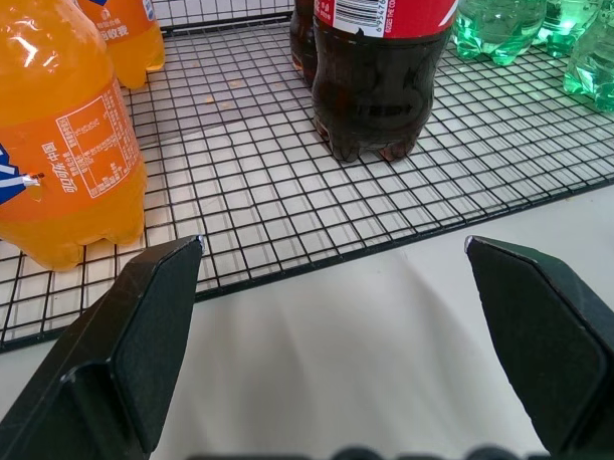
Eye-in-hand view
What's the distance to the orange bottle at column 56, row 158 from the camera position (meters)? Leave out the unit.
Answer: 0.135
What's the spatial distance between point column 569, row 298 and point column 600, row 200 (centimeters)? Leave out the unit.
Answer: 19.2
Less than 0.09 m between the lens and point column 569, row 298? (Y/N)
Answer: Y.
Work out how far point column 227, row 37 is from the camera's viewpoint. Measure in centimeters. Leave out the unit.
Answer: 35.6
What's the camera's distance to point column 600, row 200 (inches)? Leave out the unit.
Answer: 8.6
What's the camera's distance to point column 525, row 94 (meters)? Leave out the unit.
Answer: 0.294
